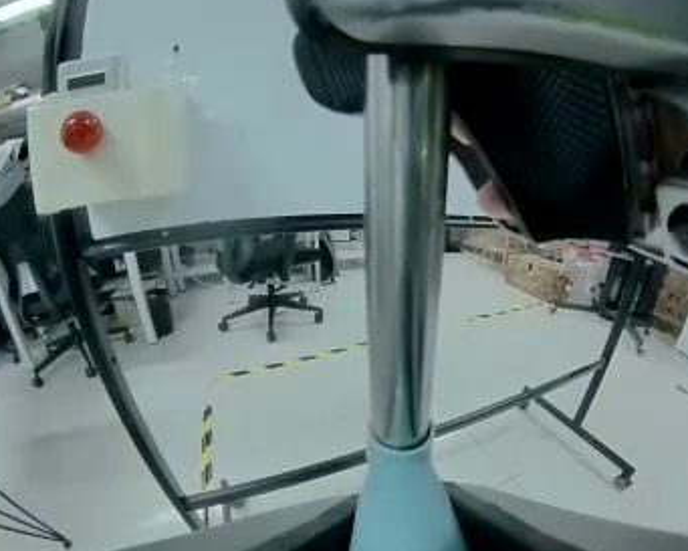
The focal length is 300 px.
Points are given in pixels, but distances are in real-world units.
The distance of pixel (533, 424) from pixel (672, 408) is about 34.7 inches.
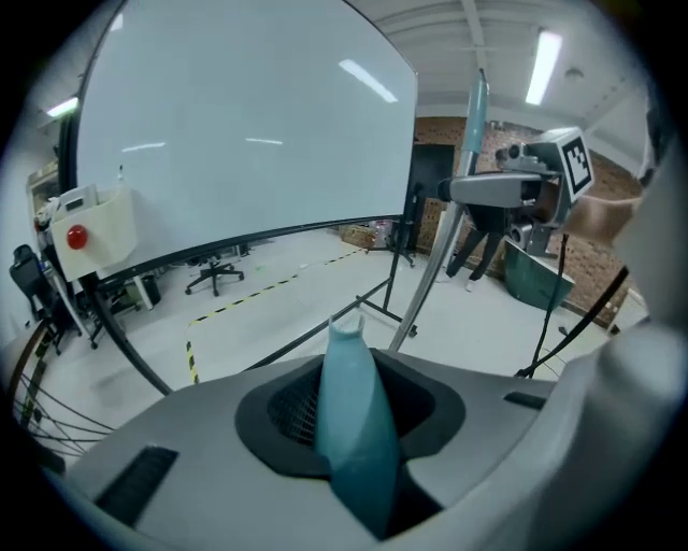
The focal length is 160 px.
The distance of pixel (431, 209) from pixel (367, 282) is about 70.4 inches.
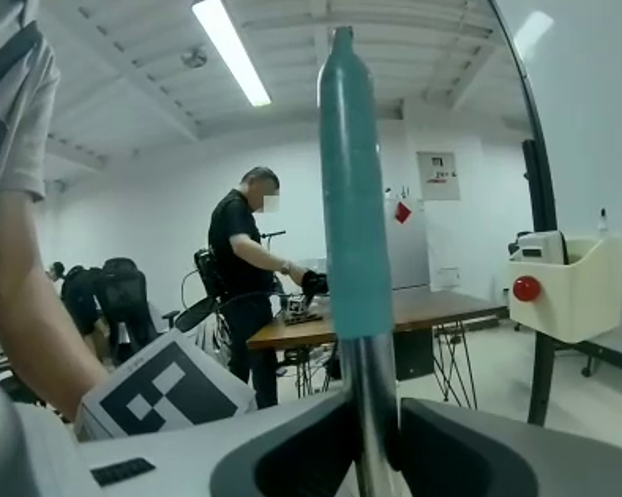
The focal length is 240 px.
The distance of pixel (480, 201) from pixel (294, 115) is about 94.0 inches.
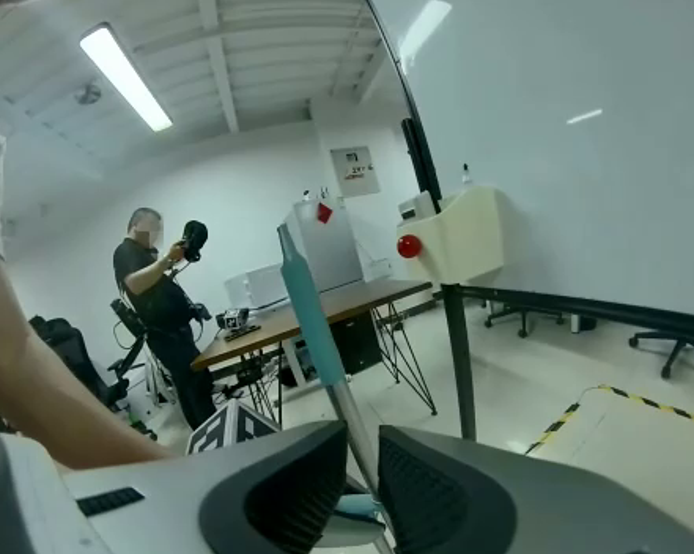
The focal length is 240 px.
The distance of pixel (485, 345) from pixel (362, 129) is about 102.4 inches.
